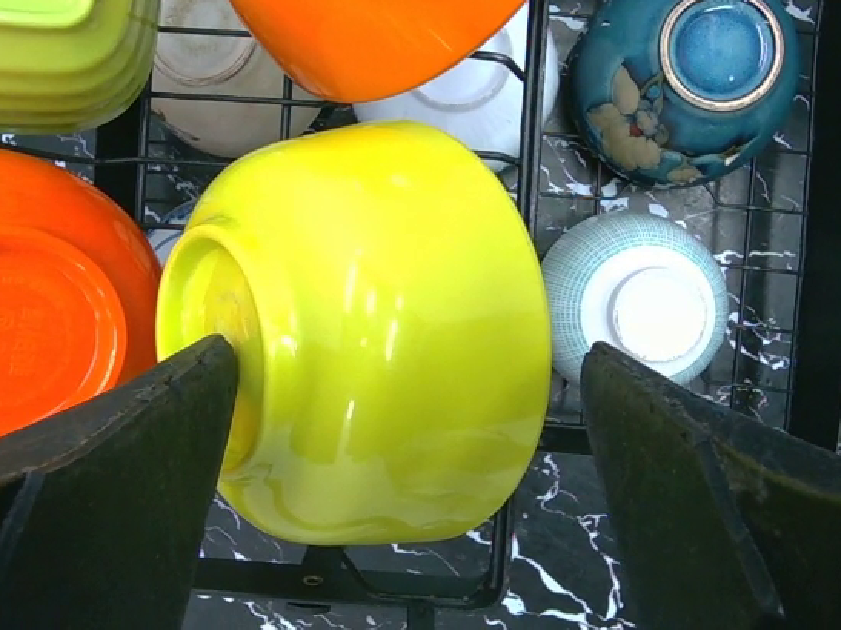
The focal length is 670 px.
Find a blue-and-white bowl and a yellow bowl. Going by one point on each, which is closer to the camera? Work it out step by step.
Blue-and-white bowl: at (631, 272), depth ≈ 34.3 cm
Yellow bowl: at (354, 260), depth ≈ 13.0 cm
Depths: 13.0 < 34.3
Closer to the camera: yellow bowl
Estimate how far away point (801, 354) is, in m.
0.380
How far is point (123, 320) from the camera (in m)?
0.164
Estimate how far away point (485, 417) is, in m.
0.138
